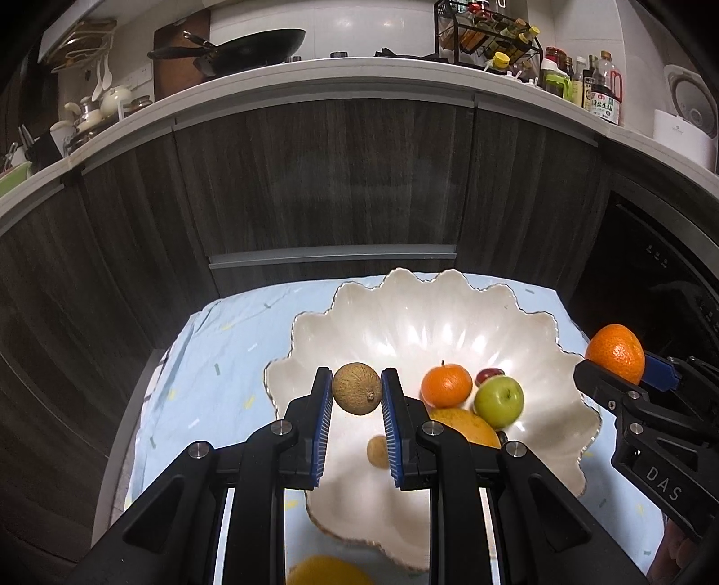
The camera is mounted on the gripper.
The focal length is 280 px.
Prompt: Distance of pixel [189, 389] relative to pixel [296, 215], in centimeters? Answer in JSON.
Response: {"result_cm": 39.8}

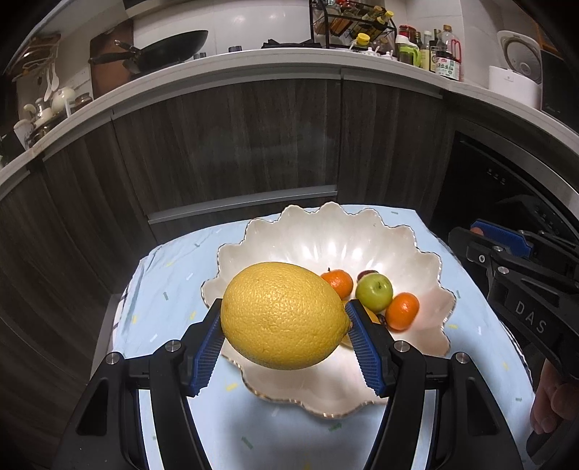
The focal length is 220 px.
Prompt: Distance of pixel [263, 232] relative to pixel [381, 289], in centimeters? Answer in JSON.
Response: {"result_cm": 17.5}

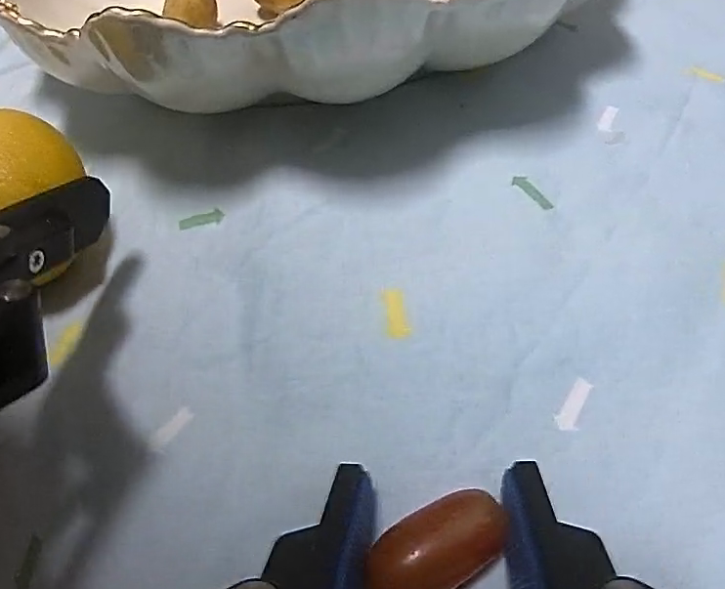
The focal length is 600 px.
Prompt: Distance of pixel [549, 141] relative to pixel [693, 424], in centimeters? Answer in JSON.
Response: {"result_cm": 10.5}

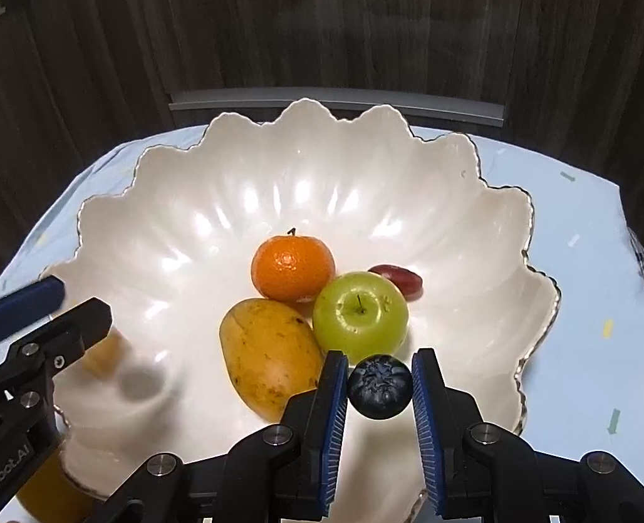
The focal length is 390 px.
Prompt: Distance of pixel [54, 208] relative to pixel [455, 178], in centimeters? Answer in JSON.
Response: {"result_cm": 39.0}

